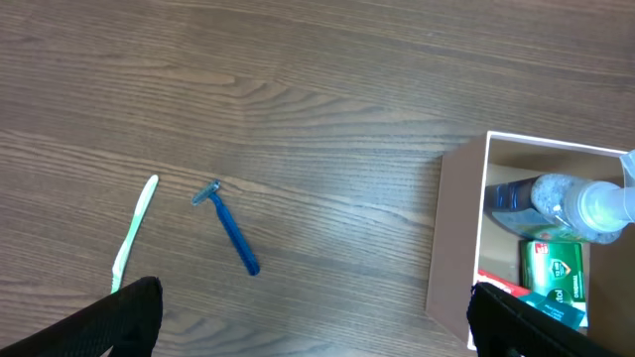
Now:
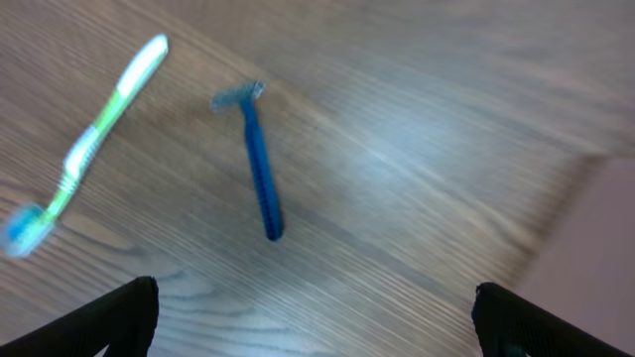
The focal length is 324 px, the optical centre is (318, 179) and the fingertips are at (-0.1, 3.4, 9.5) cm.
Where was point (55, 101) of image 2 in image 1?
[98, 234]
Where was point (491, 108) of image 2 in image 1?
[364, 145]
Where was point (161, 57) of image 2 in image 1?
[154, 187]
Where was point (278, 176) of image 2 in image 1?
[246, 233]
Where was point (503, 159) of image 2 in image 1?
[385, 173]
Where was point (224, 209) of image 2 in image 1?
[218, 266]
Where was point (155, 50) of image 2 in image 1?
[151, 185]
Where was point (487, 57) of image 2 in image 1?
[349, 117]
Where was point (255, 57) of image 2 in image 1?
[210, 168]
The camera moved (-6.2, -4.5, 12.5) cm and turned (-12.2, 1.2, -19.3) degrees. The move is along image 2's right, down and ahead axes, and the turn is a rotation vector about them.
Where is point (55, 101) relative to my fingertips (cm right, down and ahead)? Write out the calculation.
Match in image 1: (98, 234)
Lens distortion: small
Corrected for the turn = (98, 234) rotated by (12.2, -1.2, 19.3) degrees = (91, 87)
Disparity in x = 91 - 55 = 36 px
Pixels from centre = 91 - 318 = -227 px
Depth = (focal length · move right - pixels from centre · move ahead) / disparity = (324 · (-6.2) - (-227) · 12.5) / 36 = (-2008.8 - (-2837.5)) / 36 = 828.7 / 36 = 23.0 cm
Right of the camera ≈ -19.0 cm
Down from the camera ≈ -5.6 cm
From the fingertips = (right, down, depth) - fingertips = (-19.0, -5.6, 23.0) - (-0.1, 3.4, 9.5) = (-18.9, -9.0, 13.5) cm
Between the fingers? no
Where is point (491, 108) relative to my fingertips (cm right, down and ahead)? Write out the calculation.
Match in image 1: (364, 145)
Lens distortion: small
Corrected for the turn = (364, 145) rotated by (12.2, -1.2, 19.3) degrees = (380, 91)
Disparity in x = 380 - 491 = -111 px
Pixels from centre = 380 - 318 = 62 px
Depth = (focal length · move right - pixels from centre · move ahead) / disparity = (324 · (-6.2) - 62 · 12.5) / (-111) = (-2008.8 - 775) / (-111) = -2783.8 / (-111) = 25.1 cm
Right of the camera ≈ 13.6 cm
Down from the camera ≈ -5.5 cm
From the fingertips = (right, down, depth) - fingertips = (13.6, -5.5, 25.1) - (-0.1, 3.4, 9.5) = (13.7, -8.9, 15.6) cm
Between the fingers? no
